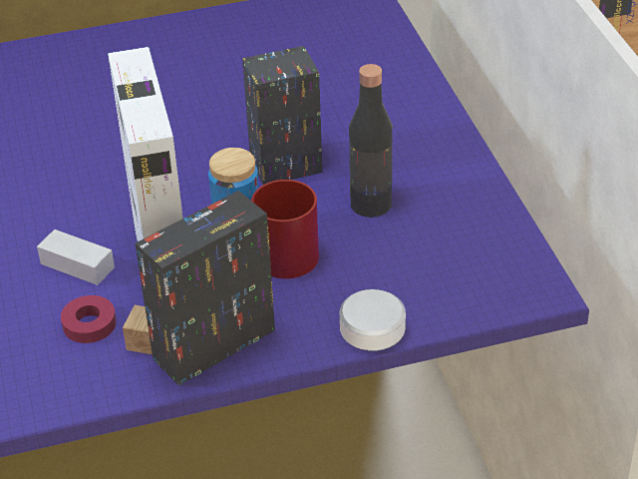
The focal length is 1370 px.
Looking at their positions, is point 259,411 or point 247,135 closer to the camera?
point 247,135

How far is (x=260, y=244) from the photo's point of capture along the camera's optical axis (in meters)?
1.679

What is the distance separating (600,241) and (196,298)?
0.647 meters

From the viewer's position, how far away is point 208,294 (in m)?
1.665

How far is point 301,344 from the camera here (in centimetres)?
176.7

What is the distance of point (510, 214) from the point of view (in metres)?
1.950

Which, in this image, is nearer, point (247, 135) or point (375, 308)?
point (375, 308)

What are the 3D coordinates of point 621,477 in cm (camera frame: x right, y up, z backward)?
(46.1, -36.2, -208.7)

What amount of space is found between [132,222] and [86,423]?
37.7cm

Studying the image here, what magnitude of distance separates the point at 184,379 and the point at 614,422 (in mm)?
714

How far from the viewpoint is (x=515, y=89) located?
7.200 ft

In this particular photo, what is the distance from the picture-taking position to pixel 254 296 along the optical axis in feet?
5.655

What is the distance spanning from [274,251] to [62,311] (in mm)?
290

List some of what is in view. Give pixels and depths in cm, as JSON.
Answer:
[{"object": "box", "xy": [207, 285], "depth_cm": 165.5}, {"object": "can", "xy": [372, 319], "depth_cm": 174.8}]

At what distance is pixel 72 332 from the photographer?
5.818 ft

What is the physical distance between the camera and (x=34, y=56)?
228.8 cm

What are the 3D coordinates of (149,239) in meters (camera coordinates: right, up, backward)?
(-0.202, 0.001, -1.626)

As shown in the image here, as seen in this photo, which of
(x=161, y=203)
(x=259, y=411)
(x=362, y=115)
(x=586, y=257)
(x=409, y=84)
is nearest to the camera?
(x=161, y=203)
